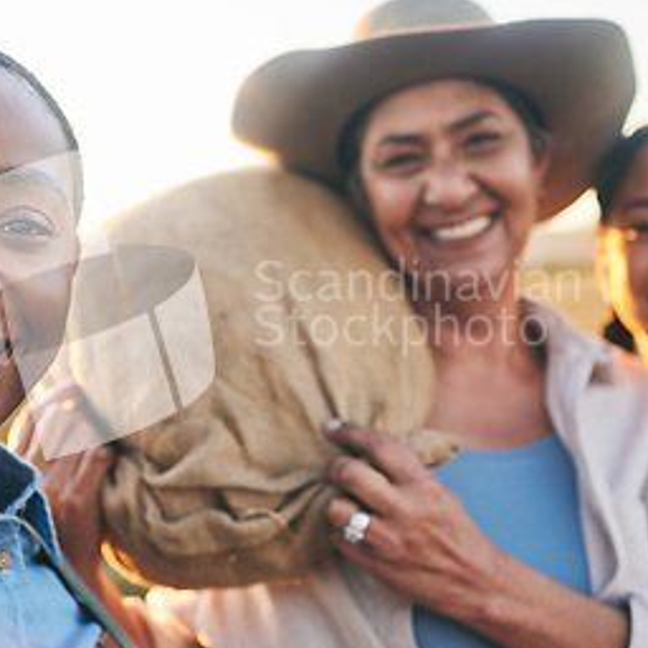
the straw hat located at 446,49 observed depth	3.9 ft
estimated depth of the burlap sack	3.6 ft
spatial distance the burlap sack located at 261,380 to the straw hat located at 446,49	1.3 ft
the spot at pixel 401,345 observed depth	3.9 ft
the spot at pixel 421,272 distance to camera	4.0 ft
